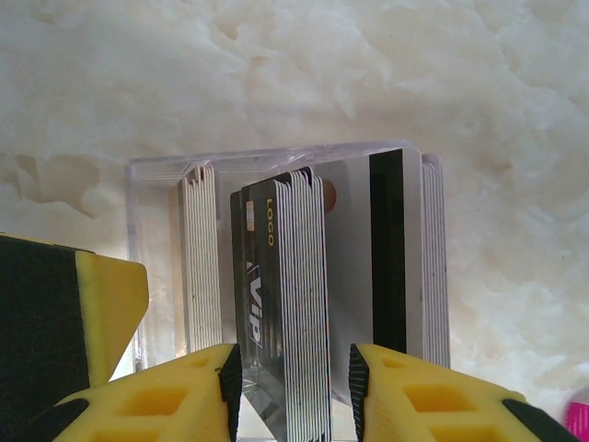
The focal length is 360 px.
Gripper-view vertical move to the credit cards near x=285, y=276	up
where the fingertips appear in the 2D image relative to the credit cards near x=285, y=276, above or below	below
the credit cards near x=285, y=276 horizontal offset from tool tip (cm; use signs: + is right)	-0.3
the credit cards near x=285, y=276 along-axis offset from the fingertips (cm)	2.3
